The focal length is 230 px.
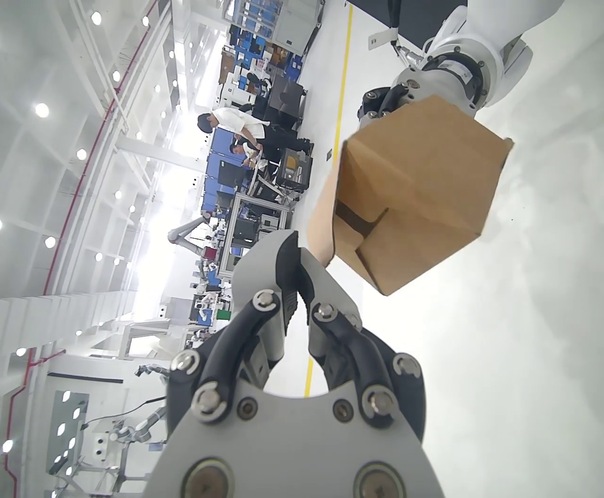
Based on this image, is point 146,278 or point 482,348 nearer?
point 482,348

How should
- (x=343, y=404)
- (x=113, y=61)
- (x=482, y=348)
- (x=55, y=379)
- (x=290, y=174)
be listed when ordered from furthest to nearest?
(x=55, y=379)
(x=113, y=61)
(x=290, y=174)
(x=482, y=348)
(x=343, y=404)

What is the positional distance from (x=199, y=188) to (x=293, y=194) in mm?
5121

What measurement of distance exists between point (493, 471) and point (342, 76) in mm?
3572

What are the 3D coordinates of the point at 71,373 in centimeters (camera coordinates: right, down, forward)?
(-686.6, 377.0, 638.0)

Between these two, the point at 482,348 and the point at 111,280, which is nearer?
the point at 482,348

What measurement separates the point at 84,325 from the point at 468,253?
9857mm

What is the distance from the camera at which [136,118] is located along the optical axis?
6632 mm

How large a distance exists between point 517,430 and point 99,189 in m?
8.629

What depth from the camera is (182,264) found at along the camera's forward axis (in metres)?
7.209

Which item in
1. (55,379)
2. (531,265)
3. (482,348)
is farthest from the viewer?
(55,379)

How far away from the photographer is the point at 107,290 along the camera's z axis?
722.9 cm

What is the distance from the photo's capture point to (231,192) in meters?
3.948

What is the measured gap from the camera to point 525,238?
11.69 inches

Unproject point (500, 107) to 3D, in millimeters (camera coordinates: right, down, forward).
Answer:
(352, -246, 354)

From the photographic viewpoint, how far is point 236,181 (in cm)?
320.8

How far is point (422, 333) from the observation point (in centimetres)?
42.3

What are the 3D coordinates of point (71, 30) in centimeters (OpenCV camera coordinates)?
(-513.2, -507.3, 433.9)

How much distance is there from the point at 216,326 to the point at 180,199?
175.13 inches

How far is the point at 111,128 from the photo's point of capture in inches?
236.57

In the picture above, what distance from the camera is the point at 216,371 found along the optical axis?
0.067 m

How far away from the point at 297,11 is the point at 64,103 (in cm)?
588.0

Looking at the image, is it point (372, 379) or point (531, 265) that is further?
point (531, 265)
